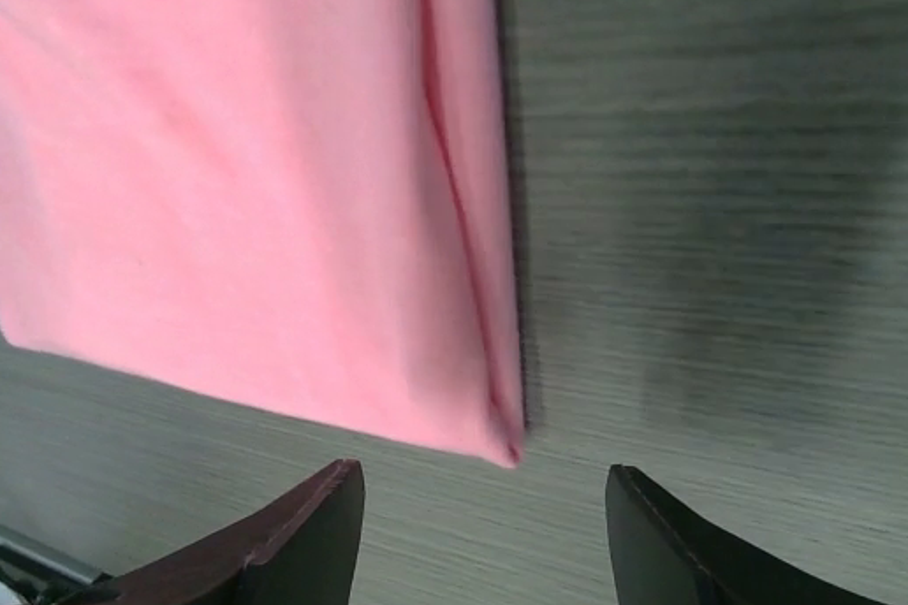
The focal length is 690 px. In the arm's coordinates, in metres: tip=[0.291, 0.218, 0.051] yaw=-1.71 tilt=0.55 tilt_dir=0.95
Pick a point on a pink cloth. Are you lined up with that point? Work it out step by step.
Pink cloth: pixel (219, 182)
Where the gripper would land: (543, 397)
Offset right in the picture ≈ -0.079 m
Offset up in the picture ≈ 0.046 m
Picture right, in the arm's axes = (cos(yaw), sin(yaw)) = (cos(-1.71), sin(-1.71)) = (-0.139, -0.990)
Picture up, in the arm's axes = (-sin(yaw), cos(yaw)) = (0.990, -0.139)
Move = offset right × picture right + offset up × picture up = -0.079 × (-0.139, -0.990) + 0.046 × (0.990, -0.139) = (0.057, 0.072) m
New position = tip + move = (0.291, 0.218) + (0.057, 0.072) = (0.348, 0.290) m
Length of the move = √(0.057² + 0.072²) = 0.092 m
Lined up (within 0.02 m)? 0.092 ≥ 0.02, so no
